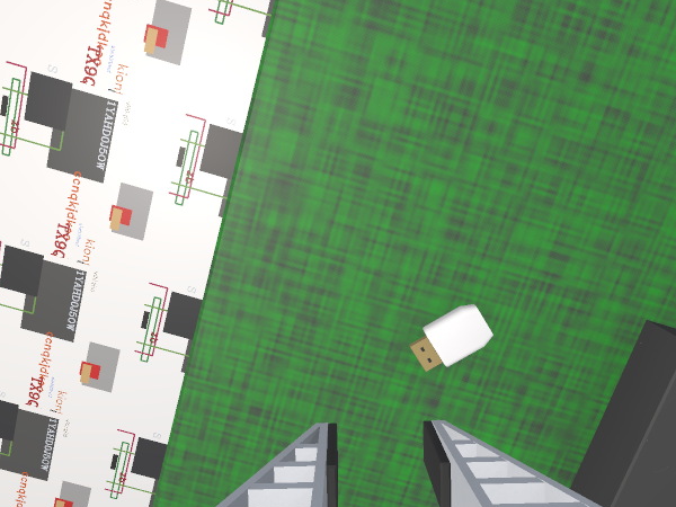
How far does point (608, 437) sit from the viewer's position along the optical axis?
0.22 m

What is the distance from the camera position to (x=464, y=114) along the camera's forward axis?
0.657ft

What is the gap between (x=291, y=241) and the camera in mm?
212

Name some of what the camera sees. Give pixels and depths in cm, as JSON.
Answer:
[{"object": "plug", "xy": [452, 337], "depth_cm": 21.2}]

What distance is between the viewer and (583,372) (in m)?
0.22

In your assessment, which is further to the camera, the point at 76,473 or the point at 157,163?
the point at 76,473

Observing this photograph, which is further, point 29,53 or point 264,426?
point 29,53

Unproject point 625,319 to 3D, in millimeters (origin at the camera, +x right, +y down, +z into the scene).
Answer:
(130, 30, 218)

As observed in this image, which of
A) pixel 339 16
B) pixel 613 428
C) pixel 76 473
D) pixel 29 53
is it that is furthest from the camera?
pixel 76 473

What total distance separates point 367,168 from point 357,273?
0.152 feet

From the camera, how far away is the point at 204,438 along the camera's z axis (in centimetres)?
23.3

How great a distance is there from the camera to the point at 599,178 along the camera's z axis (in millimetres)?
205

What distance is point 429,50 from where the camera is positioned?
0.20 m

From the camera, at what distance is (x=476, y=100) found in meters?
0.20

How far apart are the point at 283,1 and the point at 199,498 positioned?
0.765ft

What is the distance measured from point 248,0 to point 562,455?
2.926 ft

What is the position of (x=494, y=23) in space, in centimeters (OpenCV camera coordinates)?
(6.3, -9.3, 19.3)

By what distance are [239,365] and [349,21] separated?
158mm
